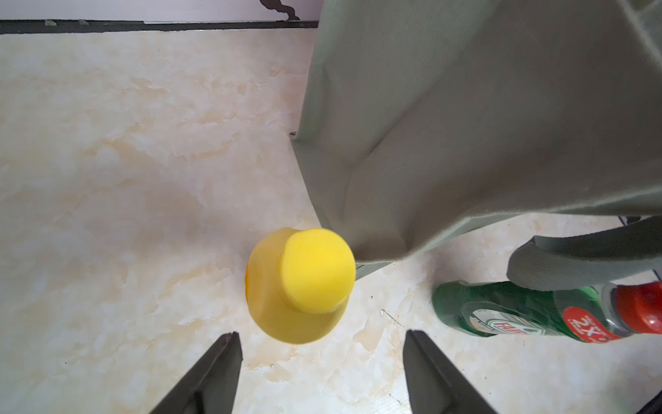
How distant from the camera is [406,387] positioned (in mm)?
311

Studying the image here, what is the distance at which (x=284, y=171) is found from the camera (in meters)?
0.357

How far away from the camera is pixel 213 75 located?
37.5 cm

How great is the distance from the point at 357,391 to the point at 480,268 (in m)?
0.241

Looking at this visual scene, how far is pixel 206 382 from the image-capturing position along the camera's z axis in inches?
2.67

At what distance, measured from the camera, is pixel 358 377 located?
0.987ft

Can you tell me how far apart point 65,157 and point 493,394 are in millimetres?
589

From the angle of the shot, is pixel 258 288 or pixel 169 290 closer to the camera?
pixel 258 288

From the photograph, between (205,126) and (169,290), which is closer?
(169,290)

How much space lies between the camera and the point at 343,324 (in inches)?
12.38

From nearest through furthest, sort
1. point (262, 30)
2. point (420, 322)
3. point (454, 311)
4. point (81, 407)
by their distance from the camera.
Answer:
1. point (81, 407)
2. point (454, 311)
3. point (420, 322)
4. point (262, 30)

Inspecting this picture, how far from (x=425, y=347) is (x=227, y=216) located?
0.932 ft

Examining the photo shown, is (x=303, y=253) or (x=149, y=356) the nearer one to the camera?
(x=303, y=253)

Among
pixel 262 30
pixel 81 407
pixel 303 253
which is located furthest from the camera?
pixel 262 30

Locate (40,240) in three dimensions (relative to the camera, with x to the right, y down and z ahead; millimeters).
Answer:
(-305, 33, 255)

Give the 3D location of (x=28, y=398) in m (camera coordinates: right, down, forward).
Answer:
(-0.271, 0.160, 0.219)

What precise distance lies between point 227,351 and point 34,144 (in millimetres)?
386

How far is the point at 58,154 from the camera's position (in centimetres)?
28.4

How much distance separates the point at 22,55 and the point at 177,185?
0.258 metres

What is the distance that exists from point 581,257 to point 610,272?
13 millimetres

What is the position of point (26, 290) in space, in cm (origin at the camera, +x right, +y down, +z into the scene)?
(-30.1, 7.7, 24.0)

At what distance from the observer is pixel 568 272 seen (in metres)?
0.171

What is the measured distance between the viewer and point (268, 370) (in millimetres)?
277
